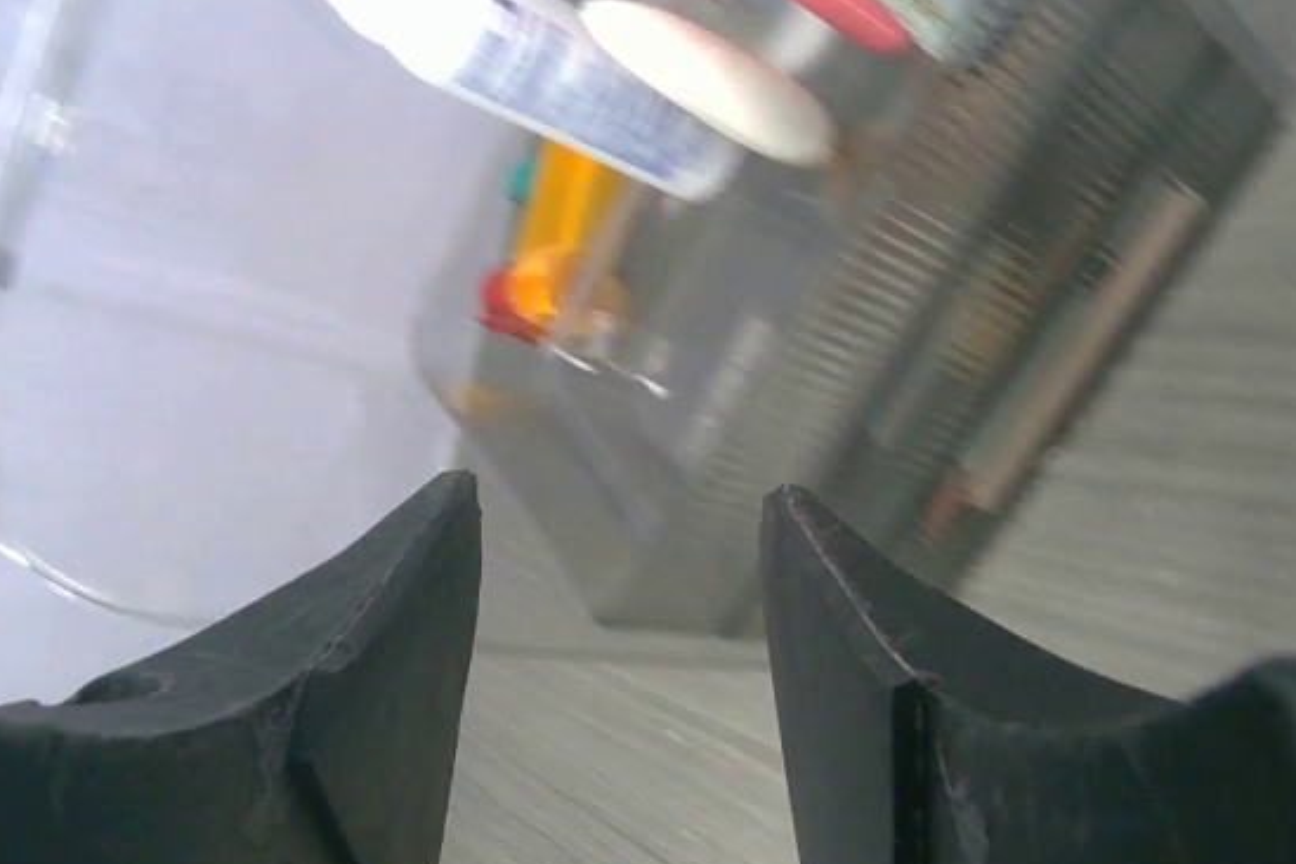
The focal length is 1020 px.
Q1. How wide should I open the fingers to get around the white oval compact (millimetres)? Roughly is fine.
A1. 21mm

Q2. Report the point-to-point distance between the white oval compact at column 673, row 53 and the white bottle at column 470, row 27. Measure in millimetres. Roughly is fine.
A2. 67mm

Q3. How far off is the white bottle at column 470, row 27 from whoever took this picture (millimetres)? Roughly is fine.
A3. 310mm

Q4. What's the span of the white oval compact along its longest direction (millimetres)? Roughly is fine.
A4. 86mm

